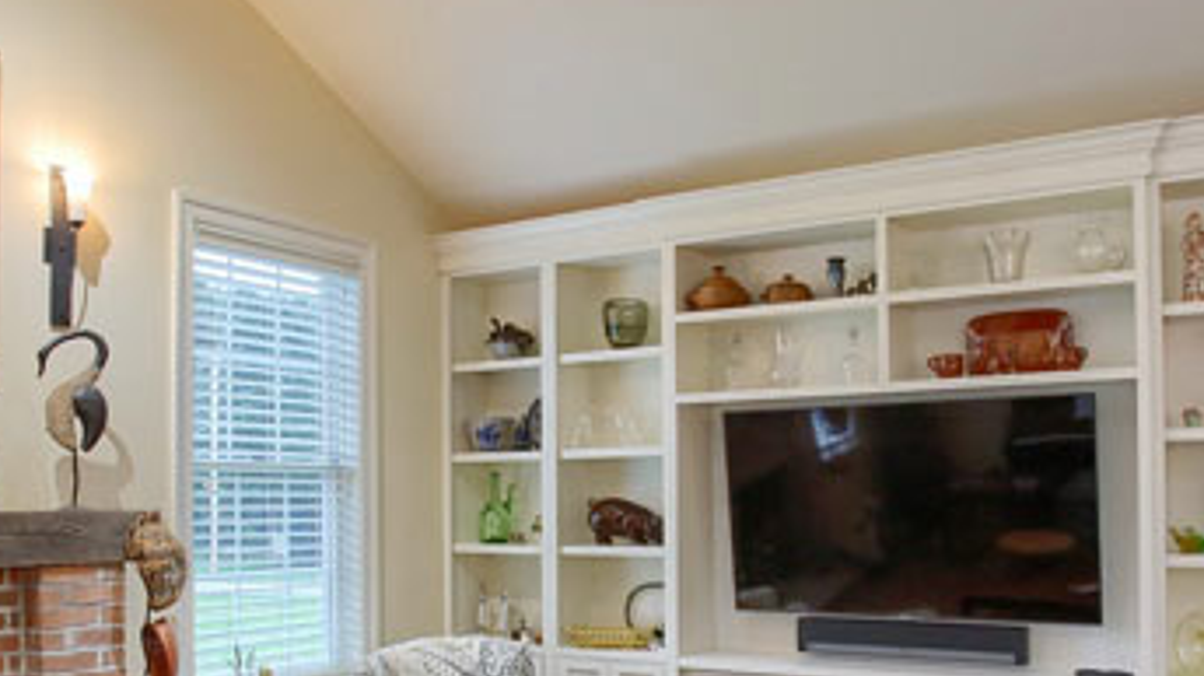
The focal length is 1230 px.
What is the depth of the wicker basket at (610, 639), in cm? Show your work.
Opposite edges: (563, 637), (657, 638)
True size ~ 37.9 cm
Size in pixels = sqrt((657 - 563)**2 + (638 - 637)**2) = 94 px
Distance from the camera = focal length * true size / size in pixels = 1230 * 37.9 / 94 = 495.9 cm
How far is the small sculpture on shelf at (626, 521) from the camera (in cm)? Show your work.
Opposite edges: (587, 520), (663, 522)
True size ~ 31.7 cm
Size in pixels = sqrt((663 - 587)**2 + (522 - 520)**2) = 76 px
Distance from the camera = focal length * true size / size in pixels = 1230 * 31.7 / 76 = 513.0 cm
